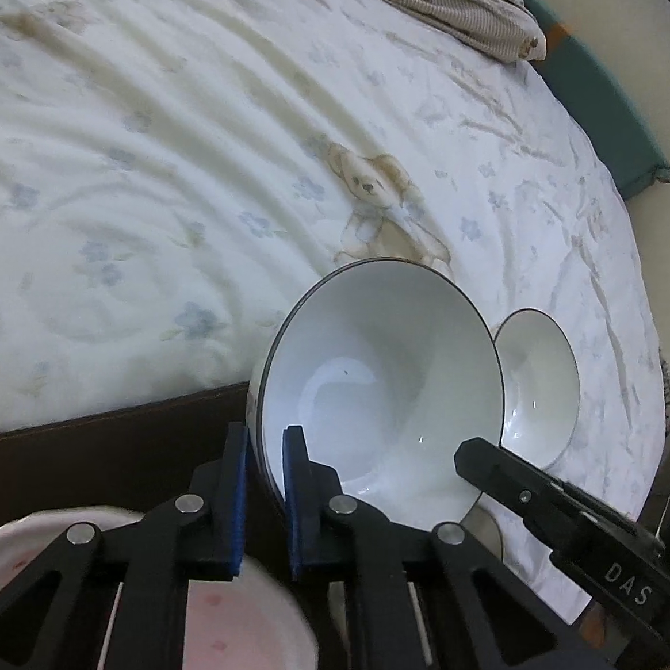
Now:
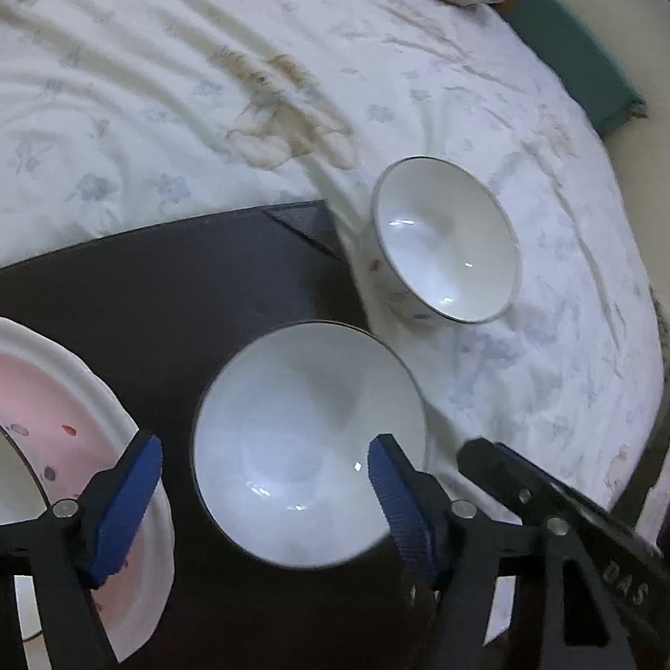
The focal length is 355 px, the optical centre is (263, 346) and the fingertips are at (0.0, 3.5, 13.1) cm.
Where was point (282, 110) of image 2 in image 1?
[386, 227]
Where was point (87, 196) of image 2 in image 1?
[192, 335]
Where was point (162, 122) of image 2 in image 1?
[267, 236]
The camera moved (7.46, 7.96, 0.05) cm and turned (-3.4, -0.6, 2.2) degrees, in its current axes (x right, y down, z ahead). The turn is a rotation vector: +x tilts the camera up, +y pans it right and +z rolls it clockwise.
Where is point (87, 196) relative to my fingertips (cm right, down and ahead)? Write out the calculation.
In image 1: (192, 335)
Lens distortion: too large to triangulate
Estimated depth: about 19.3 cm
Right of the camera: about -11.3 cm
Down from the camera: about -9.6 cm
From the fingertips = (right, down, depth) - fingertips = (-11.3, -9.6, 19.3) - (0.0, 3.5, 13.1) = (-11.3, -13.1, 6.2) cm
Between the fingers? no
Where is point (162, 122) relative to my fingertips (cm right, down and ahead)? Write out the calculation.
In image 1: (267, 236)
Lens distortion: too large to triangulate
Estimated depth: about 21.3 cm
Right of the camera: about -7.3 cm
Down from the camera: about -16.3 cm
From the fingertips = (right, down, depth) - fingertips = (-7.3, -16.3, 21.3) - (0.0, 3.5, 13.1) = (-7.3, -19.8, 8.2) cm
Between the fingers? no
